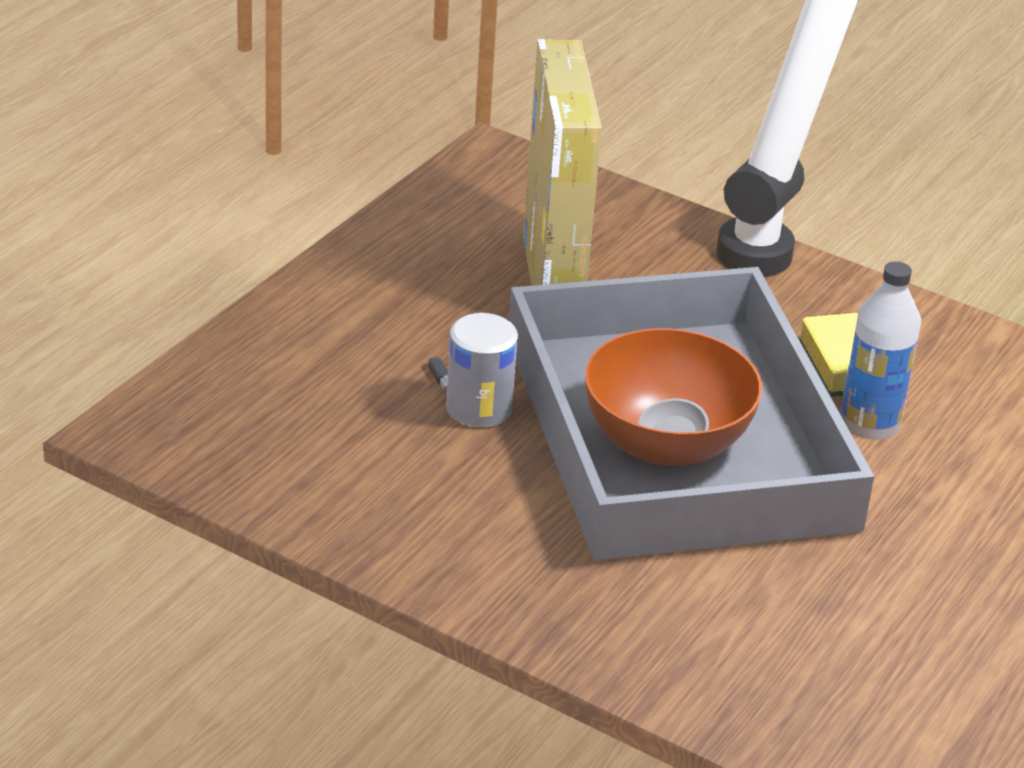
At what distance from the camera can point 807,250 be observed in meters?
3.02

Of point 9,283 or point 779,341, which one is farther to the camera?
point 9,283

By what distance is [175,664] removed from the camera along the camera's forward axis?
3.22 m

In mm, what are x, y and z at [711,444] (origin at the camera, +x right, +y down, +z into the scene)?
(214, 65, 2580)

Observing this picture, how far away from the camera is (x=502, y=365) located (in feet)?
8.66

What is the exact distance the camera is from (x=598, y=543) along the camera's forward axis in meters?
2.50

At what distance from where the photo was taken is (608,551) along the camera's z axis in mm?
2514

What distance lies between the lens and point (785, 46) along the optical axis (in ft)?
15.51

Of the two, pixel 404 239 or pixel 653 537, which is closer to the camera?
pixel 653 537

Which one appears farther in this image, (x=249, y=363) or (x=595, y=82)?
(x=595, y=82)

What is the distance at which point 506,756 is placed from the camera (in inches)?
122.91

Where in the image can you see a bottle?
(882, 357)

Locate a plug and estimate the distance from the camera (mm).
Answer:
[439,371], 2748 mm

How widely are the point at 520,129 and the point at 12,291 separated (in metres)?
1.02

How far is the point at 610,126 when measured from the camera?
4.44 meters

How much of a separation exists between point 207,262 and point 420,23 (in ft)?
3.06

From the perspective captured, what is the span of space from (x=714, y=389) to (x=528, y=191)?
0.39m

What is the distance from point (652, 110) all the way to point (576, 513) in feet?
6.68

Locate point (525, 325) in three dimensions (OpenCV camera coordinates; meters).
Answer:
(0.015, -0.066, 2.729)
